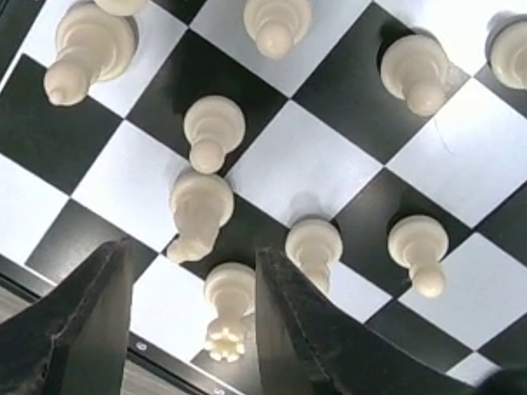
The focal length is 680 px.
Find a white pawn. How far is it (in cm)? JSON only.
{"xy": [418, 237], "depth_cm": 18.2}
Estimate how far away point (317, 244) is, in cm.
18.7
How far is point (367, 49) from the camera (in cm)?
16.5
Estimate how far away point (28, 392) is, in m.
0.071
